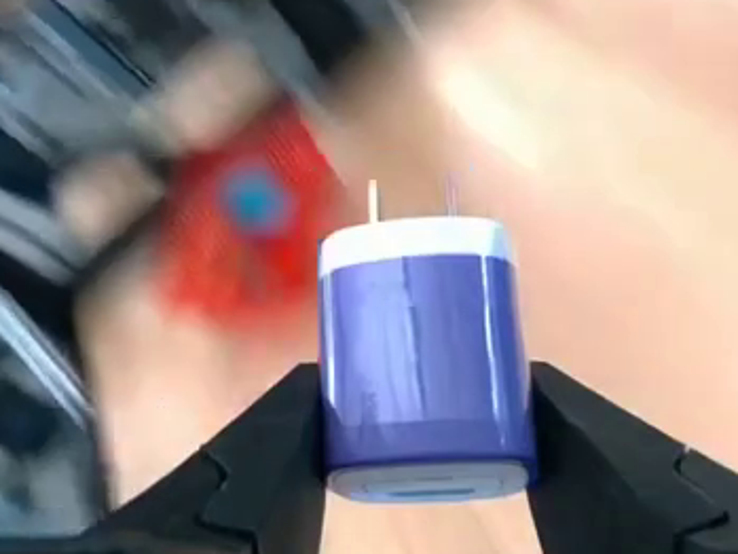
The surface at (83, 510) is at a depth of 0.525 m.
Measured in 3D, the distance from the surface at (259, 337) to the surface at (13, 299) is 0.267 m.
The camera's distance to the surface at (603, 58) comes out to 0.469 m.
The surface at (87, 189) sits 0.637 m from the camera.
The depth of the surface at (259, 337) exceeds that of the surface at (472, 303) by 0.422 m.
